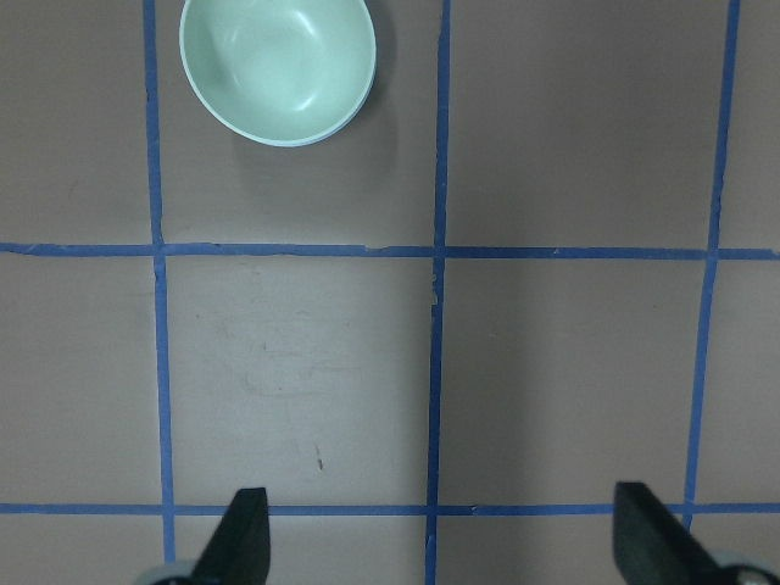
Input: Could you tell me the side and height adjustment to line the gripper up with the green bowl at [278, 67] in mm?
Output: Left 108 mm / up 207 mm.
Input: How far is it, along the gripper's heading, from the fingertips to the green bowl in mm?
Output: ~323 mm.
